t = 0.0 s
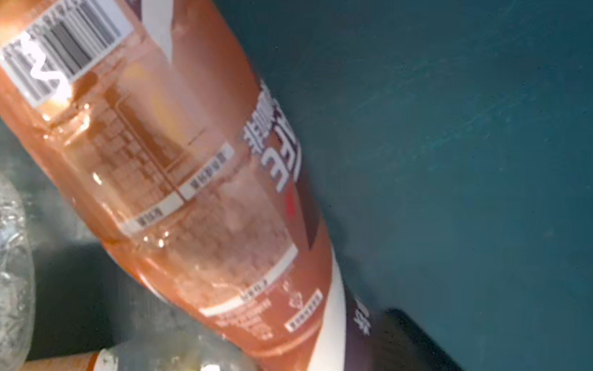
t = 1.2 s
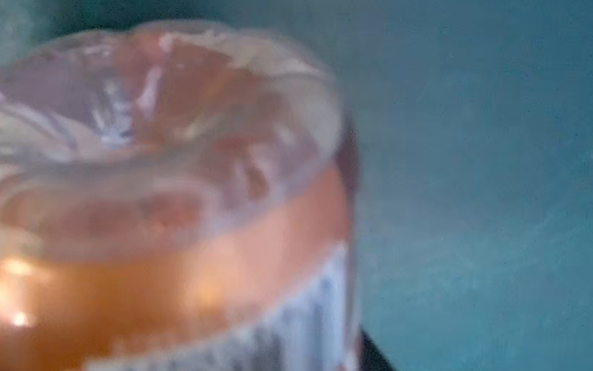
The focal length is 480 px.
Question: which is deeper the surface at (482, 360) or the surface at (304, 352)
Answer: The surface at (482, 360)

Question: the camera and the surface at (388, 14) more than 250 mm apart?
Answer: No

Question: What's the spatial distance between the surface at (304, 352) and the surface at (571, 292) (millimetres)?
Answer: 108 mm

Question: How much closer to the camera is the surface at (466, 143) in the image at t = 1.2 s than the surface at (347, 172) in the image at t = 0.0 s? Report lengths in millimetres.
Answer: 52 mm

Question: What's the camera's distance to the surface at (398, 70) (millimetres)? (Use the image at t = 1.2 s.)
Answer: 109 mm

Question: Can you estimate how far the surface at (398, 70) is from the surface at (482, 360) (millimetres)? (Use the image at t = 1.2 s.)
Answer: 80 mm

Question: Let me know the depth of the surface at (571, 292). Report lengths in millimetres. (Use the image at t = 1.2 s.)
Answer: 153 mm

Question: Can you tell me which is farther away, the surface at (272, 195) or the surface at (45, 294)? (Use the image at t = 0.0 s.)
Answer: The surface at (45, 294)

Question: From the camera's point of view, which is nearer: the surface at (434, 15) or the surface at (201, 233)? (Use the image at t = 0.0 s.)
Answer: The surface at (201, 233)

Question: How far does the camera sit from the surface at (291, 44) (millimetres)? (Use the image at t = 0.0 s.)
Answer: 156 mm

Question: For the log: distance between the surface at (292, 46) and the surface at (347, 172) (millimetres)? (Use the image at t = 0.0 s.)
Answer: 44 mm

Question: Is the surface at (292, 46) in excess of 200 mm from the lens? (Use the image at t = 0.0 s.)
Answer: No

